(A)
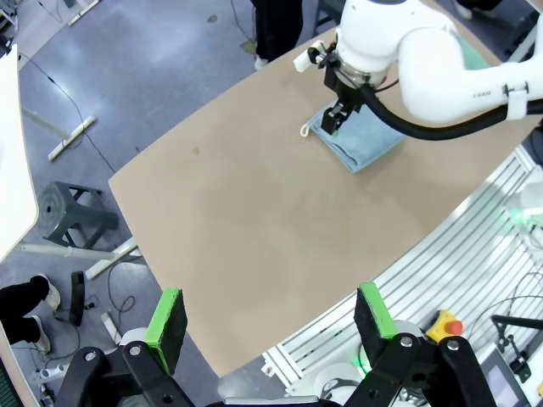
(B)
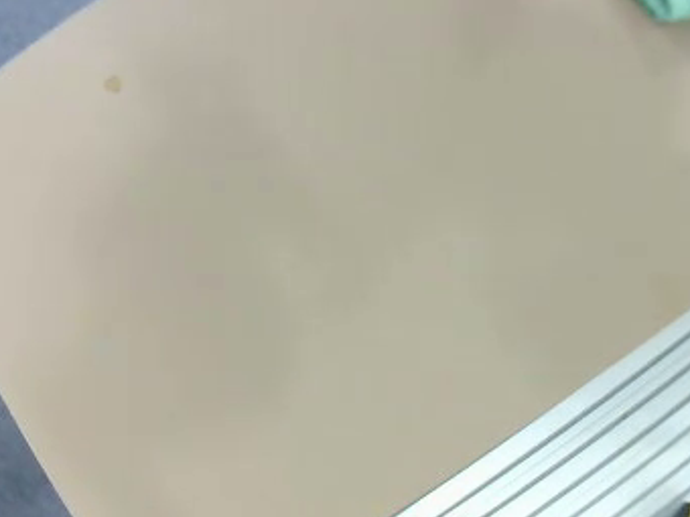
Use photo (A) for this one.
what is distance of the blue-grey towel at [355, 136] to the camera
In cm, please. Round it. 71 cm
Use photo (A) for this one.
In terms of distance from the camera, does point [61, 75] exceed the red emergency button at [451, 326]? Yes
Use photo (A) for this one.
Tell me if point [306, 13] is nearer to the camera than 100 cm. No
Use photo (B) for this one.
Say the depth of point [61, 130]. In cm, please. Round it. 70 cm
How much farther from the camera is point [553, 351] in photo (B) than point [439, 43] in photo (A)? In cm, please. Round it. 36 cm
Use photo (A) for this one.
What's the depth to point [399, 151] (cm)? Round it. 69 cm
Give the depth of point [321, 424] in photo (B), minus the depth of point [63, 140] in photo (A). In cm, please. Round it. -126 cm
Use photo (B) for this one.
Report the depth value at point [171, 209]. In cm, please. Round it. 69 cm
